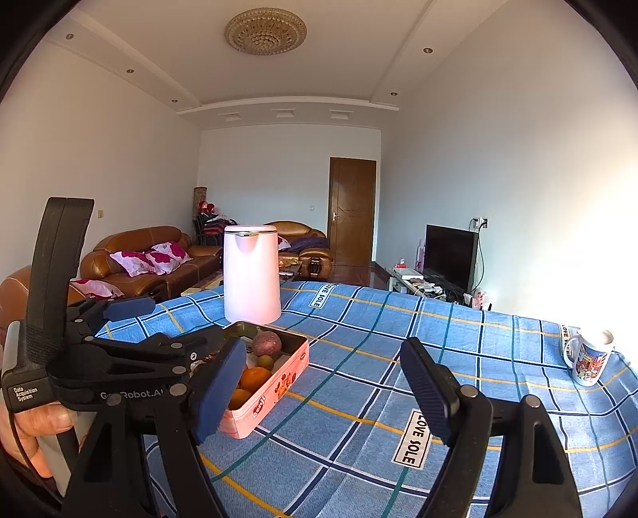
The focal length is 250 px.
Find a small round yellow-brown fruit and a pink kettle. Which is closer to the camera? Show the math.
Small round yellow-brown fruit: pixel (240, 396), depth ≈ 26.2 cm
Pink kettle: pixel (251, 256), depth ≈ 49.6 cm
Compare the depths: 26.2 < 49.6
Answer: small round yellow-brown fruit
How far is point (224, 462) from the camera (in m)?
0.19
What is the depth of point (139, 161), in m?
2.46
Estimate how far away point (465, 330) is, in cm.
44.5
